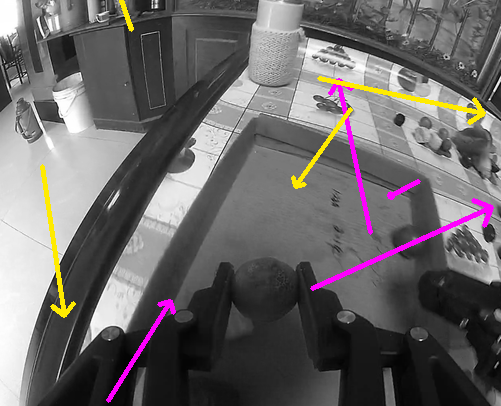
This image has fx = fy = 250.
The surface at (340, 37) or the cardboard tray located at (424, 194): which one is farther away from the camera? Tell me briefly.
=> The surface at (340, 37) is deeper.
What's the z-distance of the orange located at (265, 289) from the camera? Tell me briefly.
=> 10.1 cm, roughly.
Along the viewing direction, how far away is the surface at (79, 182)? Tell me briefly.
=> 113.6 cm.
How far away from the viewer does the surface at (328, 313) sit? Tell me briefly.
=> 7.9 cm.
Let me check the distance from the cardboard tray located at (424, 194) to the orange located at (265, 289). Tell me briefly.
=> roughly 22.1 cm
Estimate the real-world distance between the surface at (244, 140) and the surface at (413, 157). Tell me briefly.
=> approx 25.0 cm
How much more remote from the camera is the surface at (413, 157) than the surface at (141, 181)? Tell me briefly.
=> Roughly 8.2 cm farther from the camera.
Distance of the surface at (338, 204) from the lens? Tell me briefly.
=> It's 22.8 cm away.
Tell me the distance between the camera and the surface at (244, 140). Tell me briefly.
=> That's 23.6 cm.
